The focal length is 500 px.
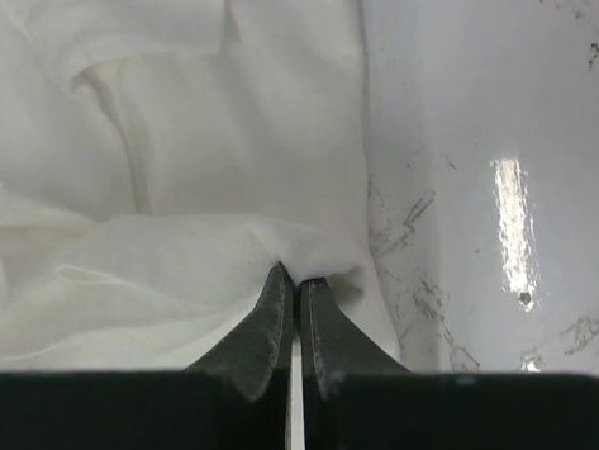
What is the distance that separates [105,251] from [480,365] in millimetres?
161

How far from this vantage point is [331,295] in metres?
0.12

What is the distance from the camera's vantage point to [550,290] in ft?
0.65

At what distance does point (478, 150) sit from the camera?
0.19m

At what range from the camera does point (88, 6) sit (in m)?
0.20

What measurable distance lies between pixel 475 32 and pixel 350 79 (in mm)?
49

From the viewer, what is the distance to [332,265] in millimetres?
142

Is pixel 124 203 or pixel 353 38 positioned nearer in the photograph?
pixel 353 38

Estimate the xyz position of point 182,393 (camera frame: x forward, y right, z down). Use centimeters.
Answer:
(3.4, -0.8, 1.1)

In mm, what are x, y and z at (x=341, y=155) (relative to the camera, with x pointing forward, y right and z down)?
(202, 17, -29)

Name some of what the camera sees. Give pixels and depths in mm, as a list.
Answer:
- fabric (283, 249): 145 mm

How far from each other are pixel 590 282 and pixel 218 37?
0.18m

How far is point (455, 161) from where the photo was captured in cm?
19.5

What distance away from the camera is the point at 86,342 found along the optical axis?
185 millimetres

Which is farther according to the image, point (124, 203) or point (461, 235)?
point (124, 203)

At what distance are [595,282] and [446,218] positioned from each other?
63mm

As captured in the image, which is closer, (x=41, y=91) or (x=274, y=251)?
(x=274, y=251)

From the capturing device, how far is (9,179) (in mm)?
241
